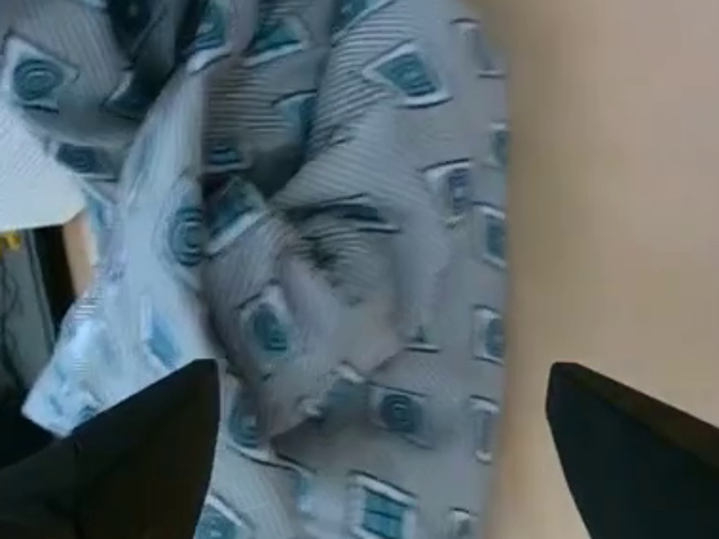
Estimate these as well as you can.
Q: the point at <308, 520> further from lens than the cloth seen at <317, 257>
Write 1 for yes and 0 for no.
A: 1
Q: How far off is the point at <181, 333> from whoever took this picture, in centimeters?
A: roughly 12.5 centimeters
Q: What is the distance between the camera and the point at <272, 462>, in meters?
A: roughly 0.134 meters
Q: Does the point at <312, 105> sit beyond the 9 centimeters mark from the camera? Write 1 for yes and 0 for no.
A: 1
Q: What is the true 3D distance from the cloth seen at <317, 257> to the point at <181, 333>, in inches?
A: roughly 1.3 inches
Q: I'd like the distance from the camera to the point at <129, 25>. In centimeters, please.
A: roughly 14.4 centimeters
